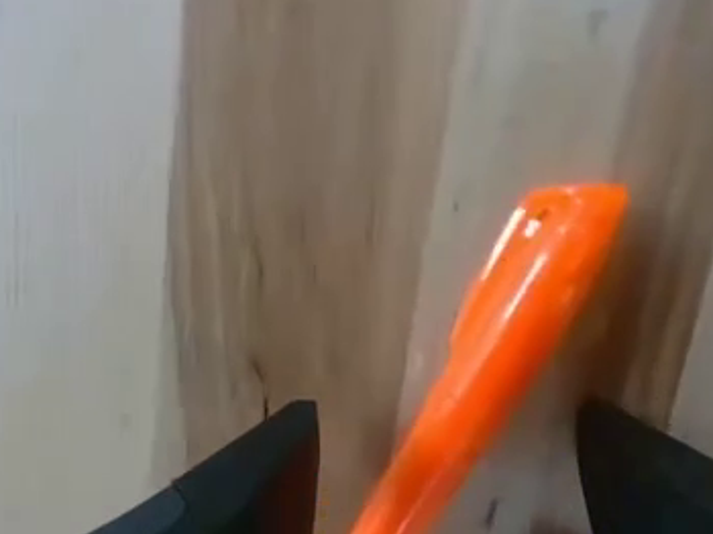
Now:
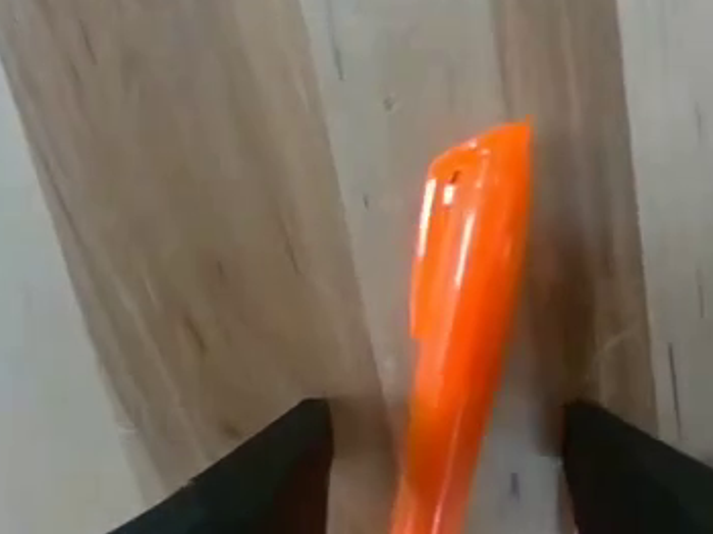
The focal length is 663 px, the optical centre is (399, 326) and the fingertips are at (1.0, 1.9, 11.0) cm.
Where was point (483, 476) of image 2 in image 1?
[465, 495]
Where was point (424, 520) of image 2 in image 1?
[391, 524]
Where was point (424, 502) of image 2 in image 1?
[397, 508]
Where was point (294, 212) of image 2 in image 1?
[386, 201]
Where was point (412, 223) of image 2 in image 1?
[485, 243]
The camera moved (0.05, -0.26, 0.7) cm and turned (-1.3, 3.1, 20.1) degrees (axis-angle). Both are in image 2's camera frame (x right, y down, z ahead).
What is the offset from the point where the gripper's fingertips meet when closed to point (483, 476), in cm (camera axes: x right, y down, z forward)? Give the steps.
Match in image 1: (465, 495)
Lens distortion: small
Corrected for the turn = (465, 495) rotated by (1.3, -3.1, -20.1) degrees = (480, 452)
Parallax in y = 452 − 476 = -24 px
Pixels from centre = 452 − 326 = 126 px
Depth = (focal length × move down − pixels from centre × move ahead) / parallax = (663 × (-0.26) − 126 × 0.7) / (-24) = (-172.38 − 88.2) / (-24) = -260.58 / (-24) = 10.9 cm
Right of the camera = (x − centre x) × depth / focal length = (483 − 399) × 10.9 / 663 = 1.4 cm
Down from the camera = (y − centre y) × depth / focal length = (476 − 326) × 10.9 / 663 = 2.5 cm
Offset = (right, down, depth) − fingertips = (1.4, 2.5, 10.9) − (1.0, 1.9, 11.0) = (0.4, 0.6, -0.1) cm
If I closed now, would that point be between the fingertips? yes
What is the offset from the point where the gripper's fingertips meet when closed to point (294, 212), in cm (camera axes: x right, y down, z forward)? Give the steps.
Match in image 1: (386, 201)
Lens distortion: small, but there's too little parallax to triangulate reliably
Depth by eye ≈ 9.0 cm
Right of the camera = (x − centre x) × depth / focal length = (294 − 399) × 9.0 / 663 = -1.4 cm
Down from the camera = (y − centre y) × depth / focal length = (212 − 326) × 9.0 / 663 = -1.5 cm
Offset = (right, down, depth) − fingertips = (-1.4, -1.5, 9.0) − (1.0, 1.9, 11.0) = (-2.4, -3.4, -2.0) cm
If I closed now, would that point be between the fingertips? no
